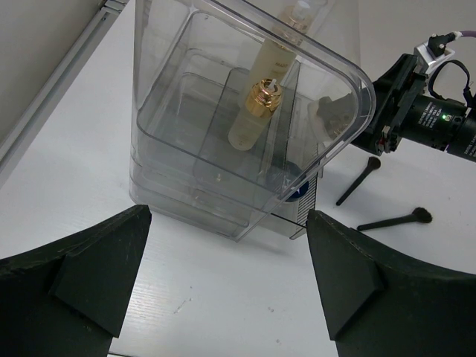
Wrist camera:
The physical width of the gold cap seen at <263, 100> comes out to 3.7 cm.
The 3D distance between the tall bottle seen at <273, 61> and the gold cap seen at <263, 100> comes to 4.8 cm.
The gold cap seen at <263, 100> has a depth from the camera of 34.0 cm.
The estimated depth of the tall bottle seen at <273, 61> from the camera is 34.2 cm.
